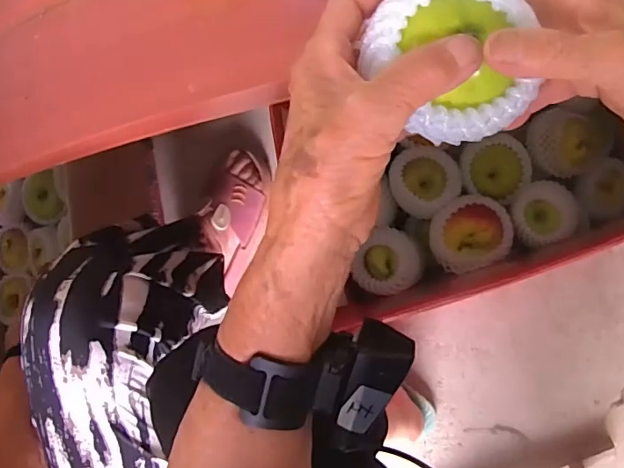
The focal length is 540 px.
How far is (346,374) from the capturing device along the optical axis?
10.32 inches

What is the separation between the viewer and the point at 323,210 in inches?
8.58

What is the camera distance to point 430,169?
60.0 centimetres

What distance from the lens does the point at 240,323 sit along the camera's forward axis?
239 mm

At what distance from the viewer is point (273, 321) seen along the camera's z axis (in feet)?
0.767

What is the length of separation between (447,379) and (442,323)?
8.0 centimetres

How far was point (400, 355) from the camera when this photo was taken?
0.263 m

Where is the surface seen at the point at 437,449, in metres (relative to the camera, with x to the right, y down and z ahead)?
(0.159, 0.307, 0.713)

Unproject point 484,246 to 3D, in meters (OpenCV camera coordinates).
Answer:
(0.191, 0.014, 0.580)

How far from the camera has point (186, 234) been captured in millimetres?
532

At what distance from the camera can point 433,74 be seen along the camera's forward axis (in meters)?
0.205

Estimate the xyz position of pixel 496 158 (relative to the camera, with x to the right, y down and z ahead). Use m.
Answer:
(0.213, -0.088, 0.597)

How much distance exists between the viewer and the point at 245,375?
9.42 inches
